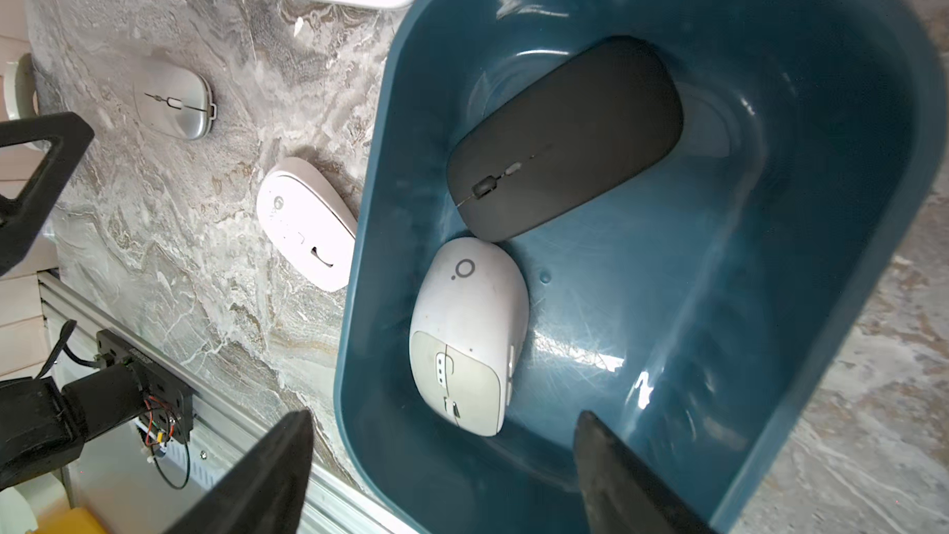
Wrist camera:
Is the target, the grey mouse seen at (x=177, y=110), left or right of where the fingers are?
Easy: left.
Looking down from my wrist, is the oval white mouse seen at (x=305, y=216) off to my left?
Yep.
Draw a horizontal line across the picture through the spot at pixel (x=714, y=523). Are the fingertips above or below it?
In the picture, the fingertips are above the spot at pixel (x=714, y=523).
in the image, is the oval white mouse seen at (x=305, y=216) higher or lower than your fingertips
In the image, the oval white mouse seen at (x=305, y=216) appears higher than the fingertips.
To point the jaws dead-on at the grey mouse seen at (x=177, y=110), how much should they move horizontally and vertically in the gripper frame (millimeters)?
Shift 246 millimeters left and 37 millimeters up.
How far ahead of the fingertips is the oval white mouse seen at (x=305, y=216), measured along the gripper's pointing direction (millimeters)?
154 millimeters forward.
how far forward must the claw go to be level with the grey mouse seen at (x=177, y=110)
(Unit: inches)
10.6 inches more.
